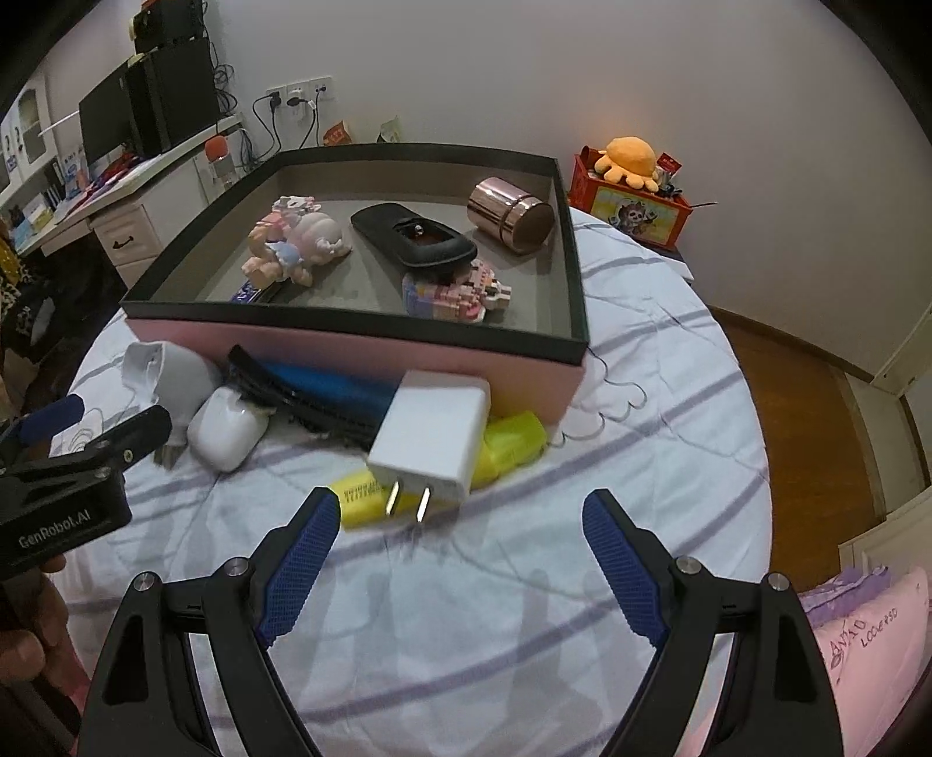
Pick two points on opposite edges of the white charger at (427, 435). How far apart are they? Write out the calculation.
Real size ≈ 5.2 cm
Opposite edges: (414, 493), (443, 373)
Size in the image = √((443 - 414)² + (493 - 373)²) = 123 px
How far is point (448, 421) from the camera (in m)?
0.141
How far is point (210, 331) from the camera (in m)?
0.156
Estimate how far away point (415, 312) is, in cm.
20.3
